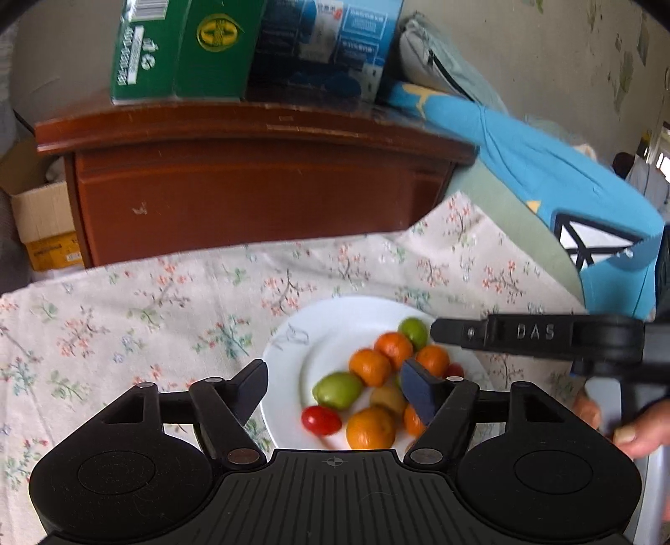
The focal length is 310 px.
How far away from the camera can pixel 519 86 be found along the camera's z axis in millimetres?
763

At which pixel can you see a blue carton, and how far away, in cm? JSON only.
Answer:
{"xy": [323, 42], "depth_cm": 38.6}

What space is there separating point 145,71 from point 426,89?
44.1 cm

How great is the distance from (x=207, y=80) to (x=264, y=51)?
12.00 inches

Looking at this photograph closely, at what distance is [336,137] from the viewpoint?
10.59 inches

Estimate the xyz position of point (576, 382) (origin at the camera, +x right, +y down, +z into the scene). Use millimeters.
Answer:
(275, 107, 269)

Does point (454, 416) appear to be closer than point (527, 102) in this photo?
Yes

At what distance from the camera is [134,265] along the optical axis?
0.268 m

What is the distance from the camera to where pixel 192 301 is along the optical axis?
0.268 metres

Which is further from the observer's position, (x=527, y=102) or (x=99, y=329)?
(x=527, y=102)

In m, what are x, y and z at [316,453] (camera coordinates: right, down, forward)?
(-0.004, 0.036, 0.062)

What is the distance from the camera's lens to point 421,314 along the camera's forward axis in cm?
31.1

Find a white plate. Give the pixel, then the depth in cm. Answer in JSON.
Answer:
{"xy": [302, 336], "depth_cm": 25.9}

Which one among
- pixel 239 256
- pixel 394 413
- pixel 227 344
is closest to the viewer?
pixel 394 413

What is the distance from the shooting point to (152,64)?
0.521 feet

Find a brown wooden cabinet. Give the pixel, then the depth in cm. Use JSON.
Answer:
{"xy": [251, 189], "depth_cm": 28.6}

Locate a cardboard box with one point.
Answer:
(42, 227)

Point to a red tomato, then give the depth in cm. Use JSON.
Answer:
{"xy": [321, 419], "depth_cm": 19.2}

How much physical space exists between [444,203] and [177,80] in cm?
32.8

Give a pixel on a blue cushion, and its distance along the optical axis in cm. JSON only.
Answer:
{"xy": [545, 180], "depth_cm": 28.9}

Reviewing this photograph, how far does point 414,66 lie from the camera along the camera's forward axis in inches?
15.97

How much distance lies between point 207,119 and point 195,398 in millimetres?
215

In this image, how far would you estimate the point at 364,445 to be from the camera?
183 millimetres
